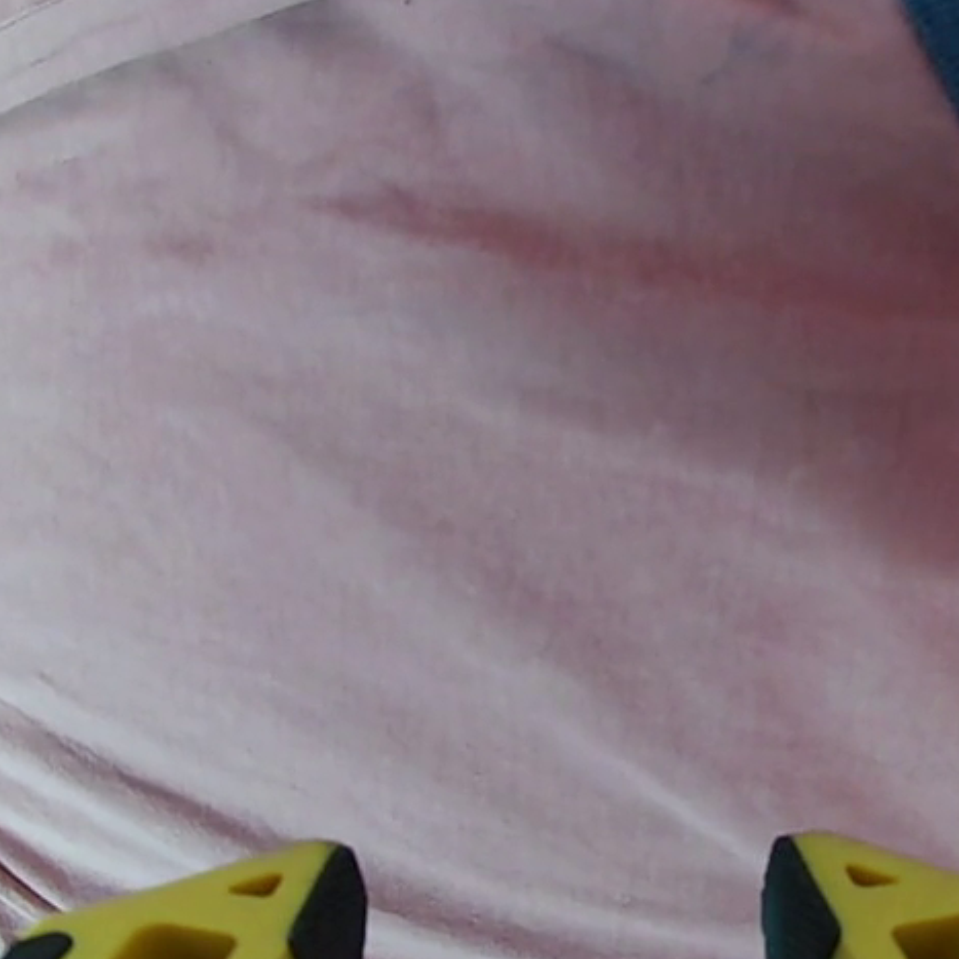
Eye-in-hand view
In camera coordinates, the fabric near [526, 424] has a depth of 143 millimeters.
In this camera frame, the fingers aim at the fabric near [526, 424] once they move up.
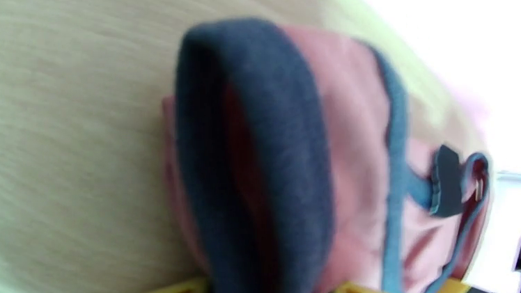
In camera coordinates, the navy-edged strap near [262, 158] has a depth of 53 millimeters.
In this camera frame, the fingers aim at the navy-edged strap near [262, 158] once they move up.
